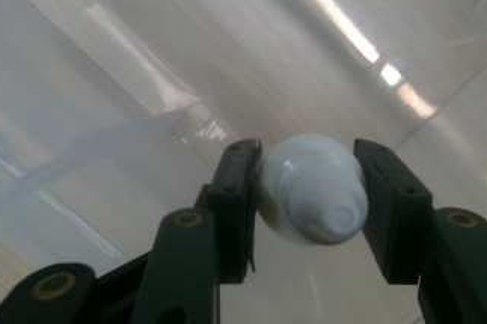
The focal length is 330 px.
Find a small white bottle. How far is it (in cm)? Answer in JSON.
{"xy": [312, 210], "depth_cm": 7.4}
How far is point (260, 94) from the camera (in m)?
0.169
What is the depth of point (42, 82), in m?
0.171
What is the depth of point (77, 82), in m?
0.170
